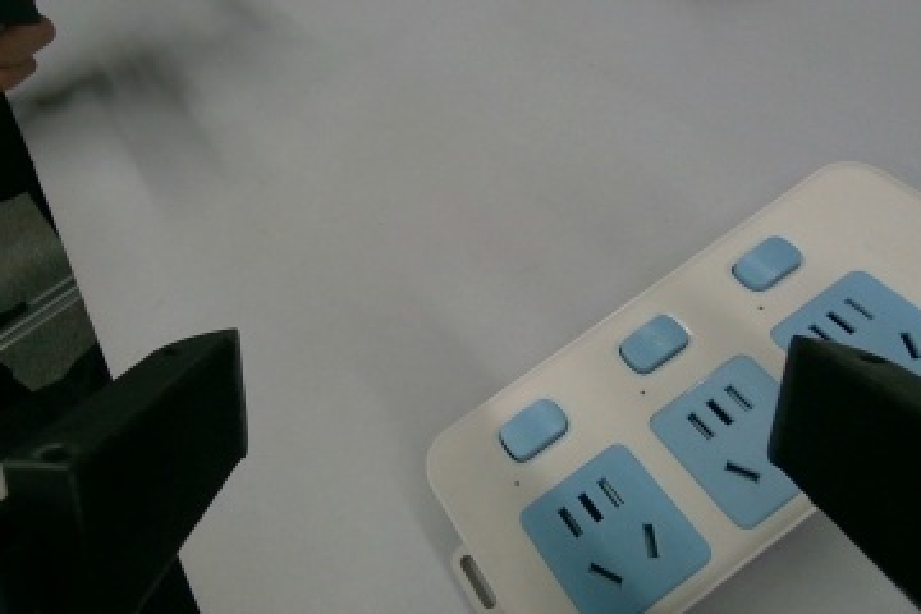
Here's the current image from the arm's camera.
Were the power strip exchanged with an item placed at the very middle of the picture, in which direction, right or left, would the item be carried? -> right
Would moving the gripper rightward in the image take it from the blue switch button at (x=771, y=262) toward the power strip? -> no
